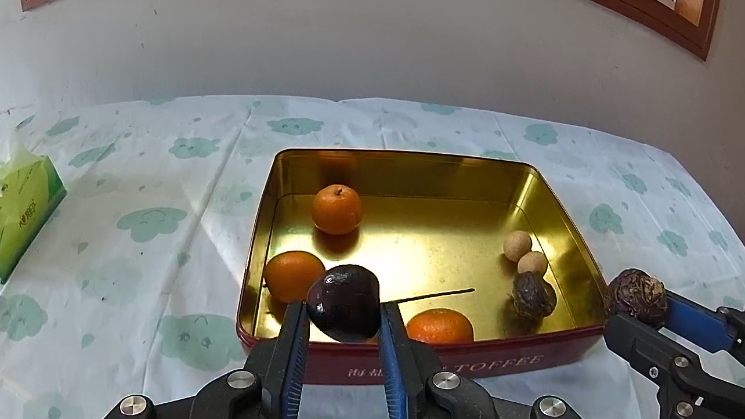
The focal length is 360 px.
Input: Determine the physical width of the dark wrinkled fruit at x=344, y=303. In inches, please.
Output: Approx. 0.9 inches.
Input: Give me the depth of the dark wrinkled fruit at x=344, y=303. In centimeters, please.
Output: Approx. 11.2 centimeters.
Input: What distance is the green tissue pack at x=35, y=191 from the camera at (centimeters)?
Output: Approx. 25.7 centimeters.
